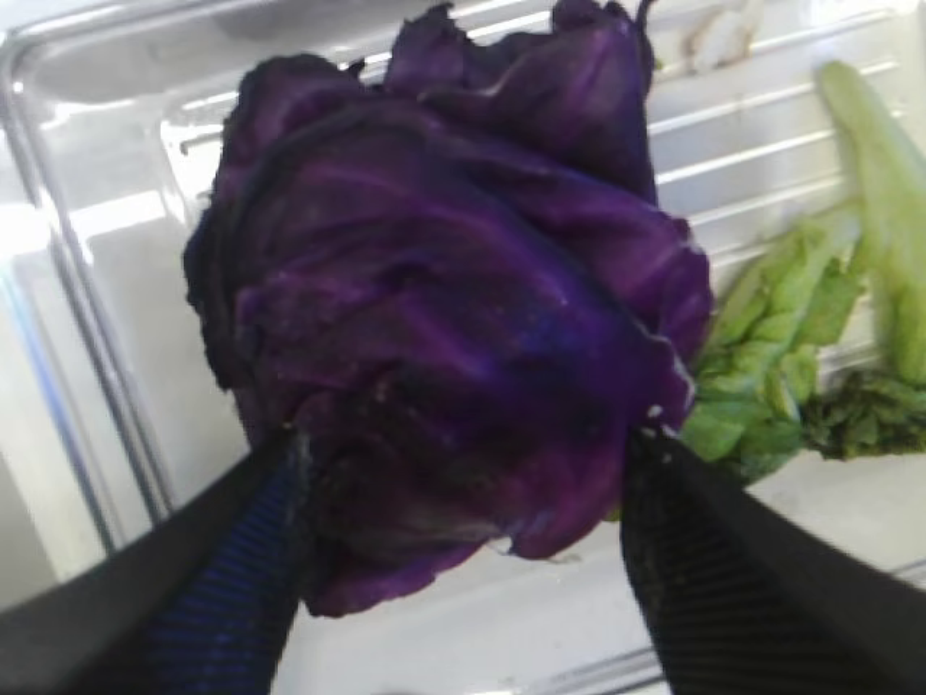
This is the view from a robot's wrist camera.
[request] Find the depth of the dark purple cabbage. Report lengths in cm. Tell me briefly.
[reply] Somewhere near 12.8cm.
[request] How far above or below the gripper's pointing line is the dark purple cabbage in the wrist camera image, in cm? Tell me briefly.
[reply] 2.5cm up in the wrist view.
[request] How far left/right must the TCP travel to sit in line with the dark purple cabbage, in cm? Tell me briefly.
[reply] 0.4cm to the left.
